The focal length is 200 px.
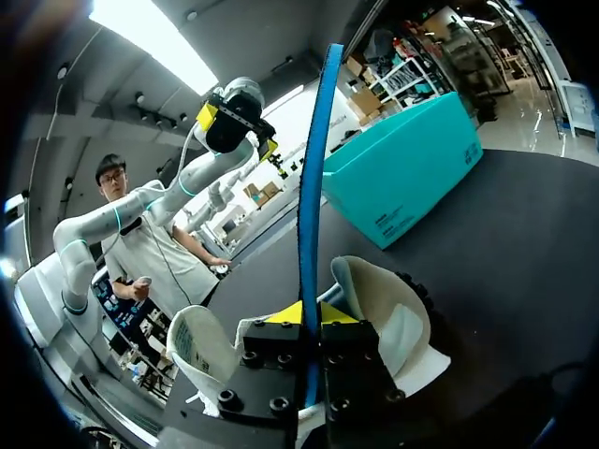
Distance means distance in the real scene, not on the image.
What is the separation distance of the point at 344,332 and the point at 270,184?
4.499m

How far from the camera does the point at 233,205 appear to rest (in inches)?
175.95

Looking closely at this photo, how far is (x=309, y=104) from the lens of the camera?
13.273ft

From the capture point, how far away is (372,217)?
266 millimetres

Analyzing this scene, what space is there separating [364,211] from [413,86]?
11.652 feet

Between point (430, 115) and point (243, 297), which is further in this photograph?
point (243, 297)

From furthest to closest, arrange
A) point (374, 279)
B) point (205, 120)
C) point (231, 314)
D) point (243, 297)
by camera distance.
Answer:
point (243, 297) > point (231, 314) > point (205, 120) > point (374, 279)

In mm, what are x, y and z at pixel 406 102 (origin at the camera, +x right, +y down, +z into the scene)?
(1771, -2415, 2821)

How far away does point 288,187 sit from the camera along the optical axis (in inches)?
79.46

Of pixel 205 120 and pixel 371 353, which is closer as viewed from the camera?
pixel 371 353

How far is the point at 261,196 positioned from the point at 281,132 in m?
1.609

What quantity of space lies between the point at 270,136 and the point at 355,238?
0.800 feet

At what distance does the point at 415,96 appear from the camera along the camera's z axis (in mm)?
2498

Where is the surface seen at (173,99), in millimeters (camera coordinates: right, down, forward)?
(-2407, -2269, 2187)

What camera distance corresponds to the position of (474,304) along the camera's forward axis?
0.407 ft

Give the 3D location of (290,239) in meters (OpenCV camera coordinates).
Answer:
(-0.074, 0.032, 0.658)

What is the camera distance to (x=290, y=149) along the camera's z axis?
168.97 inches

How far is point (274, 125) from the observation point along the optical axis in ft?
13.592

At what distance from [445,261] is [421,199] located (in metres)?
0.117

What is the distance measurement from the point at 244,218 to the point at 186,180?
416.7 cm

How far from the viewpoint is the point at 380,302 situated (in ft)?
0.380

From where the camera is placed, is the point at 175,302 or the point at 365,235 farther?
the point at 175,302

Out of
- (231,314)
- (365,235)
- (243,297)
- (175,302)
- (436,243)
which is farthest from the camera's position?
(175,302)
